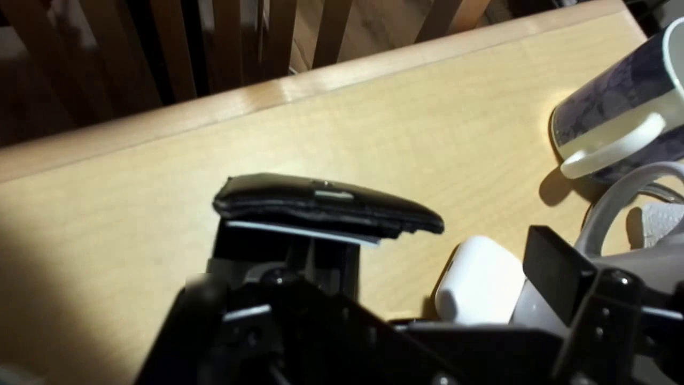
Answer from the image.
Q1. What distance separates the wood-grain tabletop seen at (453, 133) from the spot at pixel (614, 101)?
A1. 10.3 centimeters

Q2. What's the camera depth reading for the wood-grain tabletop seen at (453, 133)?
A2. 28.6 centimeters

Q3. Please report the distance between the lens and the spot at pixel (127, 30).
A3. 31.1 centimeters

Q4. The spot at pixel (91, 136) is how far from the camera?
A4. 21.6 centimeters

Q5. Which one is farther, camera-wise: the spot at pixel (360, 61) or the spot at pixel (331, 22)?
A5. The spot at pixel (331, 22)

